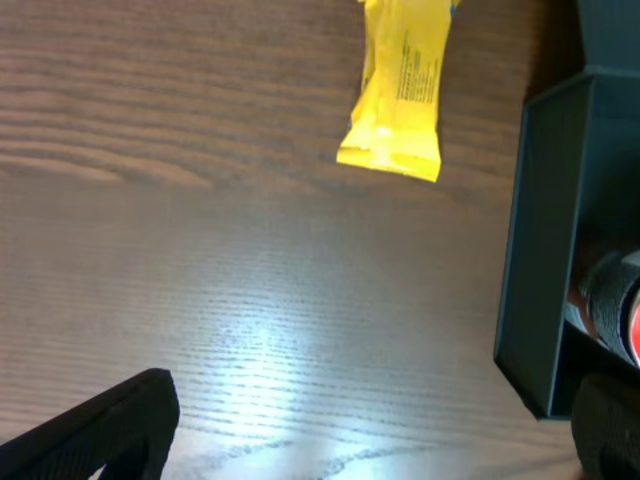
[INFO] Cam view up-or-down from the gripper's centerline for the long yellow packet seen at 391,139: Up.
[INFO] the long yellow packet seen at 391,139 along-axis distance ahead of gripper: 8 inches.
